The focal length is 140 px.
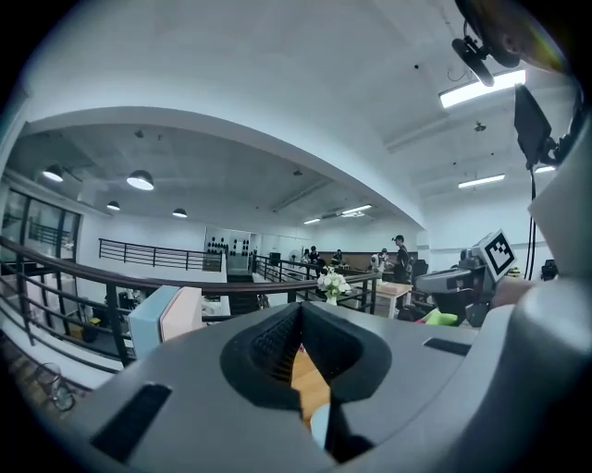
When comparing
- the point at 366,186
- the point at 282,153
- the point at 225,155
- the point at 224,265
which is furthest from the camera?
the point at 224,265

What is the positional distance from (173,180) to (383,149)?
581.0cm

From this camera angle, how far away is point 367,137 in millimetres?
1888

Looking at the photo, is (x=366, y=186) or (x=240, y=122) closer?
(x=240, y=122)

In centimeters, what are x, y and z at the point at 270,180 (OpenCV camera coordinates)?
(-79.8, -163.0, 399.3)

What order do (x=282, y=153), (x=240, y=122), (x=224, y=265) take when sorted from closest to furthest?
(x=240, y=122)
(x=282, y=153)
(x=224, y=265)

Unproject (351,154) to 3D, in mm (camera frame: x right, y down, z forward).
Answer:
(668, -997, 1535)

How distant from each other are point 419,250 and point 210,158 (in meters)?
6.45

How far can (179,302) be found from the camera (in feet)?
0.84

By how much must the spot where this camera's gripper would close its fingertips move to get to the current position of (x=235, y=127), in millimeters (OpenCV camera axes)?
(-470, -863, 733)

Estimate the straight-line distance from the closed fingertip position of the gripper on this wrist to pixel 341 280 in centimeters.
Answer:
70.6

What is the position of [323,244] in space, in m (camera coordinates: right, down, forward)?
(1.125, 0.414, 5.955)

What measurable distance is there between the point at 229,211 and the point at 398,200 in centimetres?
534.2

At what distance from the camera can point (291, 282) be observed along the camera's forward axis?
108.1 cm

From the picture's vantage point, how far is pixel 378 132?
2056 millimetres

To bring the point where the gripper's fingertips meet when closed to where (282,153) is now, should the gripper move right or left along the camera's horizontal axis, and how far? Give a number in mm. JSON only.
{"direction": "left", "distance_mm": 141}

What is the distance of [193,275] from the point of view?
4328 mm

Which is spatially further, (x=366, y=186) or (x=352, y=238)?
(x=352, y=238)

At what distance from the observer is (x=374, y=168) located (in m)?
1.84

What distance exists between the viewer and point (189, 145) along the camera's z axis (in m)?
2.29

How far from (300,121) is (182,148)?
2.97 metres

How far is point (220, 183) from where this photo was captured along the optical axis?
405.6 cm

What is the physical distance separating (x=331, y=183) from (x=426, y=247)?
11.644ft

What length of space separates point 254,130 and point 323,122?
909mm

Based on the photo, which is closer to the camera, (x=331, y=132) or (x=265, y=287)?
(x=265, y=287)

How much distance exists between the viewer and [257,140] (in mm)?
1005

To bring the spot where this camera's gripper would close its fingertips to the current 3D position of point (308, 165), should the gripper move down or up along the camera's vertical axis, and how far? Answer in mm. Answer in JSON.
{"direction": "up", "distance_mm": 760}
